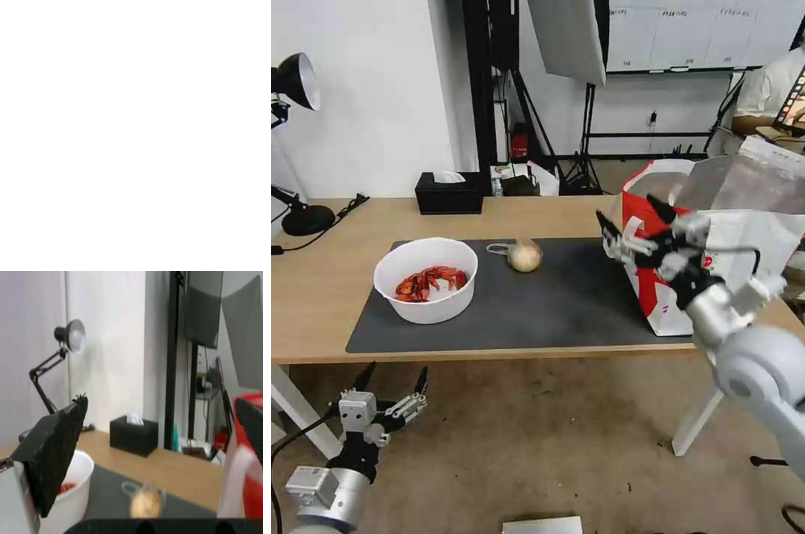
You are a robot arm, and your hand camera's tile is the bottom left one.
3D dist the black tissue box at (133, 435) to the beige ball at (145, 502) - 36.0 cm
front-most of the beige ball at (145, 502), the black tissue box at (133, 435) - the beige ball
